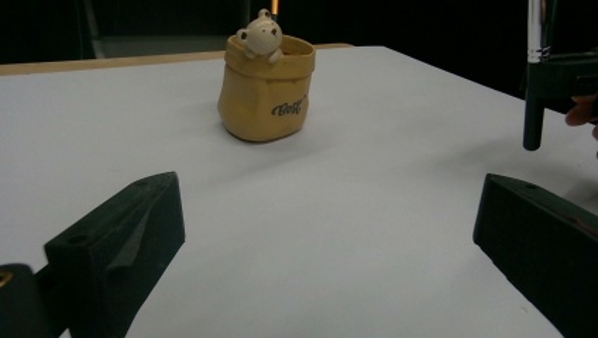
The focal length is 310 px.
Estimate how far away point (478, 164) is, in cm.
30.0
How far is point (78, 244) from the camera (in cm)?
5.5
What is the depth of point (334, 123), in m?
0.33
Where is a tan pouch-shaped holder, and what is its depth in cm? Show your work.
Location: (263, 102)
Opposite edges: (224, 82), (307, 93)
Size in pixels = √((307 - 224)² + (93 - 82)²) = 84 px
Real size ≈ 7.3 cm
Depth = focal length × real size / size in pixels = 310 × 7.3 / 84 = 26.9 cm
